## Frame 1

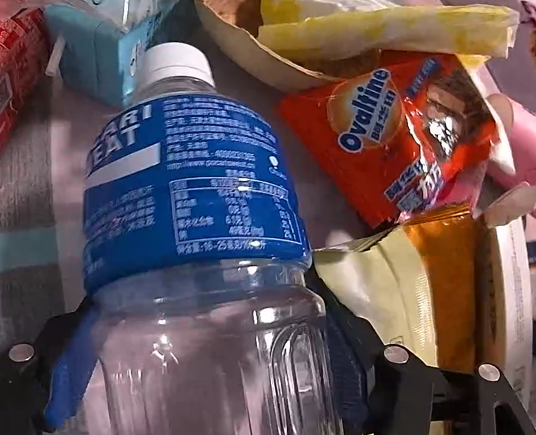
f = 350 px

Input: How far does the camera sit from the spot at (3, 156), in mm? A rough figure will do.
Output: Looks like 115 mm.
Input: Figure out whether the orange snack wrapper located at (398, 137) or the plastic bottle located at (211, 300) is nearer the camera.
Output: The plastic bottle is in front.
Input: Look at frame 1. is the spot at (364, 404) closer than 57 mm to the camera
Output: no
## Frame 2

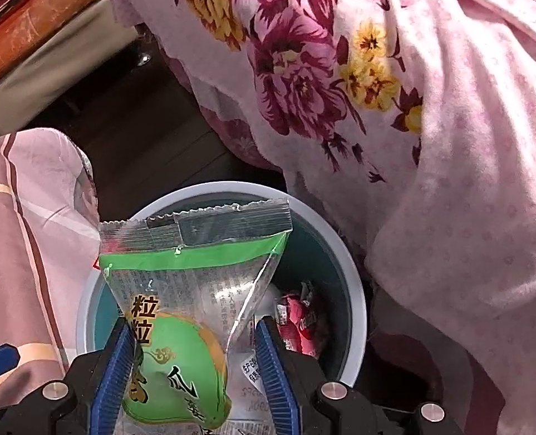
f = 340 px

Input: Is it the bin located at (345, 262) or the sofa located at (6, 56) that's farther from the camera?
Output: That would be the sofa.
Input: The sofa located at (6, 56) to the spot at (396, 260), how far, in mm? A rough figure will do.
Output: Roughly 1152 mm.
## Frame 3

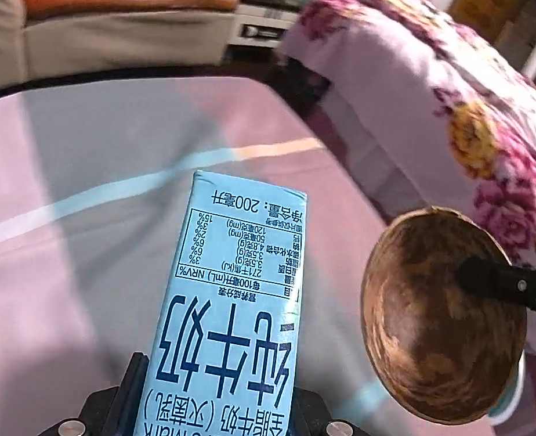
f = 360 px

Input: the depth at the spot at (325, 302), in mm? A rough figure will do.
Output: Looks like 236 mm.
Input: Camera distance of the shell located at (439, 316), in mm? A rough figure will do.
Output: About 171 mm.
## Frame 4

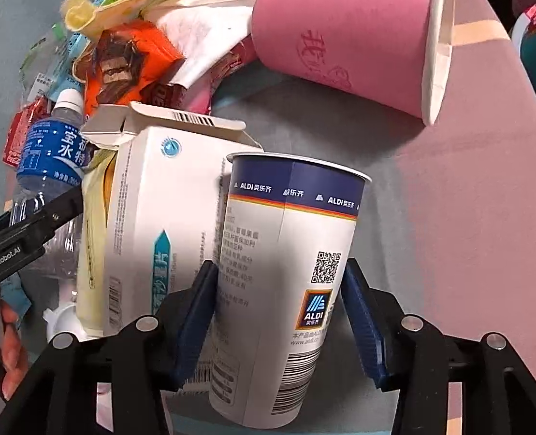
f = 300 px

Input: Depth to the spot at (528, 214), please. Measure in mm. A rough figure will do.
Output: 101 mm, roughly.
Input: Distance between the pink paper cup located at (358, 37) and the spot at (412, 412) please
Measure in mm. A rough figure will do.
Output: Close to 114 mm.
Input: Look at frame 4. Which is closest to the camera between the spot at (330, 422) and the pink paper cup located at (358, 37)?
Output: I'd say the pink paper cup located at (358, 37).
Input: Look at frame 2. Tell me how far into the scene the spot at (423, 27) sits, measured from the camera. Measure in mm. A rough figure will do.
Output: Approximately 156 mm.
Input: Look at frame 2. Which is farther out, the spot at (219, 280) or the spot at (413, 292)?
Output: the spot at (413, 292)
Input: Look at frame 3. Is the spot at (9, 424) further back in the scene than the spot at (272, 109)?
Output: no
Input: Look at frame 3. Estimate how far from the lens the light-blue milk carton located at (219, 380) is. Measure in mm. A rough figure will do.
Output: About 77 mm.
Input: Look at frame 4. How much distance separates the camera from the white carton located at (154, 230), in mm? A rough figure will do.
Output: The white carton located at (154, 230) sits about 115 mm away.
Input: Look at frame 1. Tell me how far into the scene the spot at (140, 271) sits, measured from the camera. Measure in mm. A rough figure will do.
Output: Close to 77 mm.
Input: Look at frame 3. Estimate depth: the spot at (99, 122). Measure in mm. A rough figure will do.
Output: It's about 268 mm away.
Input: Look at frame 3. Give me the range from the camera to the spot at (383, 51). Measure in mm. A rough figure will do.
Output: I'd say 592 mm.
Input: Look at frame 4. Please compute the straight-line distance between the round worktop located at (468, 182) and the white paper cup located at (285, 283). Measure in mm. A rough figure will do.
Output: Roughly 98 mm in a straight line.
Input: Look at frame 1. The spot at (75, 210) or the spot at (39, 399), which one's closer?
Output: That's the spot at (39, 399).
